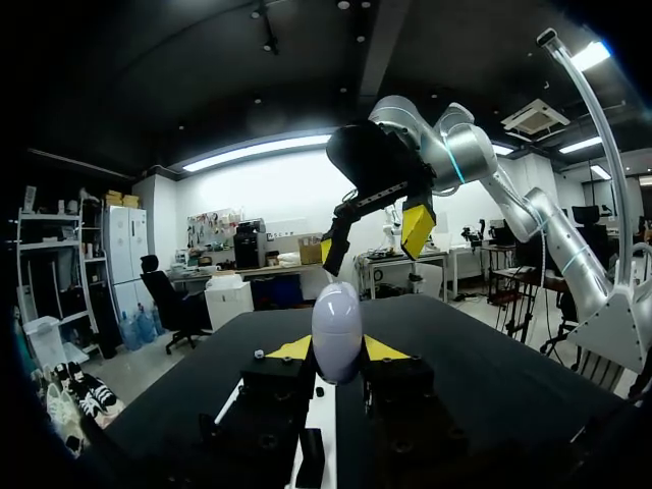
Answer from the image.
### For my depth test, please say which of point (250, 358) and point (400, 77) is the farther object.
point (400, 77)

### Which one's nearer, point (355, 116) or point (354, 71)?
point (354, 71)

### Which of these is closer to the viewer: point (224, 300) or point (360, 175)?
point (360, 175)

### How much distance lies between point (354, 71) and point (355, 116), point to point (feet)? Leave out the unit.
2.5

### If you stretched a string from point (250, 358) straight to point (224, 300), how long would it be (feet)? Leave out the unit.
6.3

